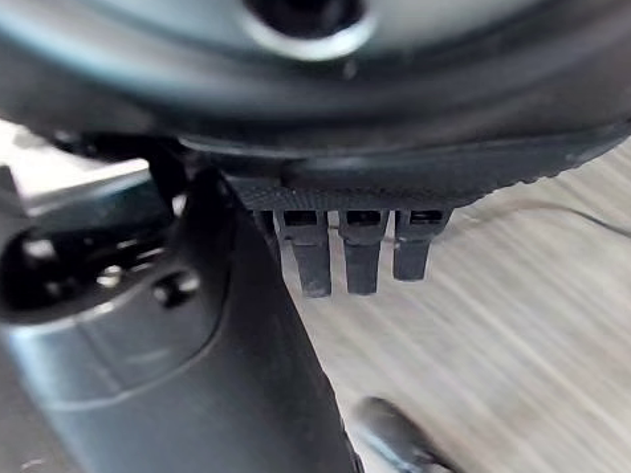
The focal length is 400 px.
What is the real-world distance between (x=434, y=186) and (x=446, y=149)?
1.5 centimetres

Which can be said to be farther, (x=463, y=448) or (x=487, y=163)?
(x=463, y=448)

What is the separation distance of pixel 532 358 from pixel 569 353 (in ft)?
0.20

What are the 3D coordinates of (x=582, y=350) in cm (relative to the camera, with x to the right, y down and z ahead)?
(43.0, 18.4, 61.2)

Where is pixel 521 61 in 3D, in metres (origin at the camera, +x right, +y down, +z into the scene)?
(0.029, -0.025, 0.055)

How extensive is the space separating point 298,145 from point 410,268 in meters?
0.19

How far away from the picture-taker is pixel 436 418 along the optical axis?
2.041 feet

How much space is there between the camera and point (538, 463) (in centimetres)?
58.6

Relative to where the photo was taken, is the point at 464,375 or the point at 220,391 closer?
the point at 220,391

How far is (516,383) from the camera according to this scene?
0.61 meters

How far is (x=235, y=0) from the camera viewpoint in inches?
1.97

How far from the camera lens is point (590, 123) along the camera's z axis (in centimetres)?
6.6

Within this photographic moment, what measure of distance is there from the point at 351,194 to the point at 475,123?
3.2 cm

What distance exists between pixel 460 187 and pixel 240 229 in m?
0.04

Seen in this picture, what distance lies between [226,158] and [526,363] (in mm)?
691

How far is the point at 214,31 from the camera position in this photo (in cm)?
5.2

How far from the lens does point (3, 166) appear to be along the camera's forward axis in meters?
0.06

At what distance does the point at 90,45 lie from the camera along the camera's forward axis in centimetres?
5.2

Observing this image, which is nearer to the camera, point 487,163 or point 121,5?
point 121,5

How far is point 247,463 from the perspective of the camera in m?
0.07

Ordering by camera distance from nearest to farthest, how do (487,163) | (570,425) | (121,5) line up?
(121,5)
(487,163)
(570,425)

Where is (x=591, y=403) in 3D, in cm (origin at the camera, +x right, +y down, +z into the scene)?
(43.3, 26.2, 59.3)

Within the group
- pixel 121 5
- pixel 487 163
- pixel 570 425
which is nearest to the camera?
pixel 121 5
